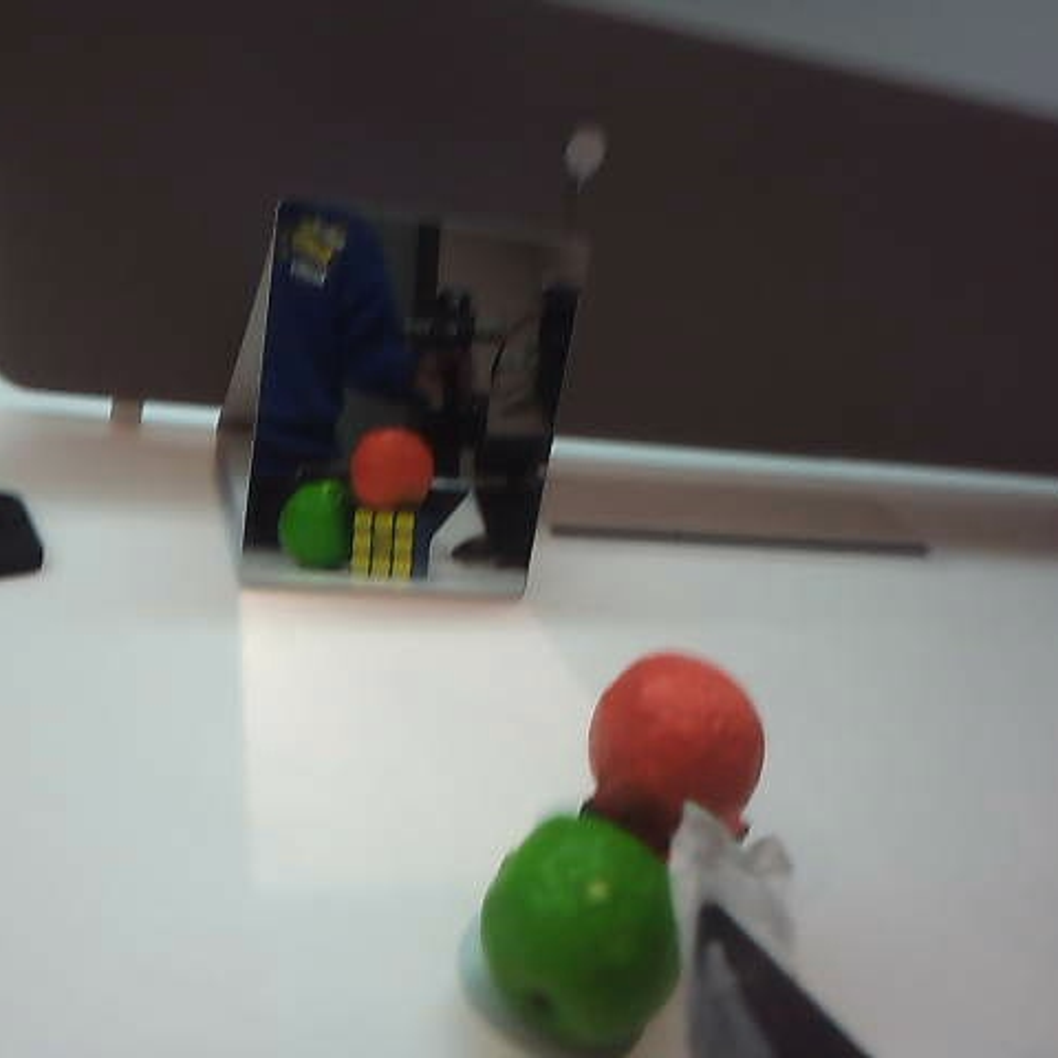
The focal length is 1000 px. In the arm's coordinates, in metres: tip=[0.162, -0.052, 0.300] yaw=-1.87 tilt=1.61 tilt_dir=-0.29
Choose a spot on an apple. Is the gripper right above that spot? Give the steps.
Apple: at (578, 931)
Spot straight below the gripper: below the picture
Offset right in the picture: about 0.111 m
Offset up in the picture: about 0.202 m
Picture right, in the arm's axes = (cos(yaw), sin(yaw)) = (cos(-1.87), sin(-1.87)) = (-0.295, -0.956)
Picture up, in the arm's axes = (-sin(yaw), cos(yaw)) = (0.956, -0.295)
Move = offset right * picture right + offset up * picture up = 0.111 * (-0.295, -0.956) + 0.202 * (0.956, -0.295) = (0.160, -0.166) m
Target = tip + move = (0.162, -0.052) + (0.160, -0.166) = (0.322, -0.218) m
Distance to move = sqrt(0.160^2 + (-0.166)^2) = 0.231 m
Lined up (within 0.02 m)? 0.231 >= 0.02, so no
